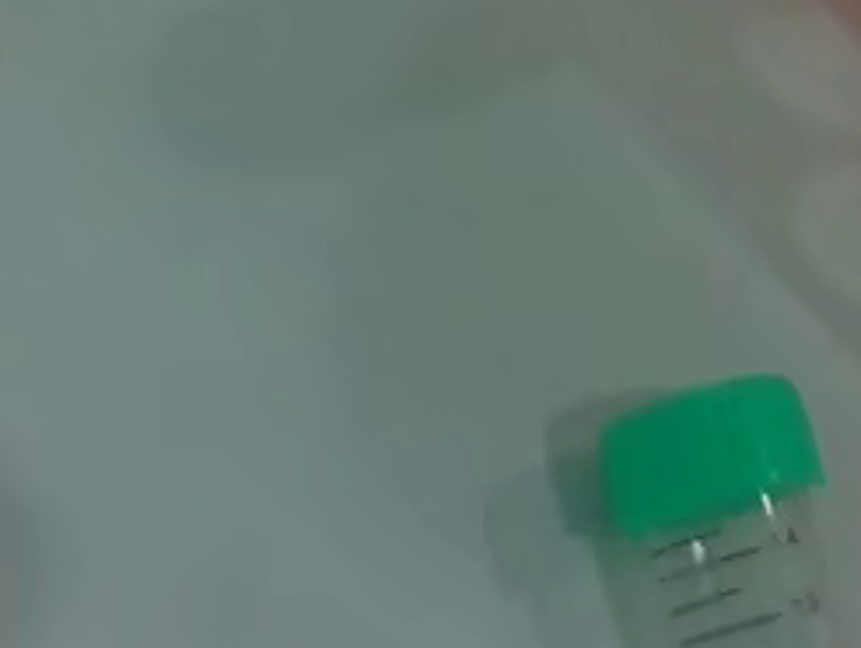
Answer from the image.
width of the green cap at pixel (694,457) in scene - 0.5 in.
